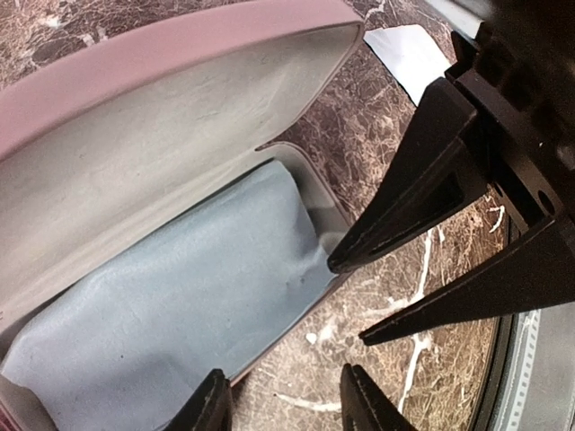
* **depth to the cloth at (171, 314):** 4 inches
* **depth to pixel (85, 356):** 3 inches
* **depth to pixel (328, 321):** 6 inches
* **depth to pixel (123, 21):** 5 inches
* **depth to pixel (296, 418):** 5 inches
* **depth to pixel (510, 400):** 8 inches
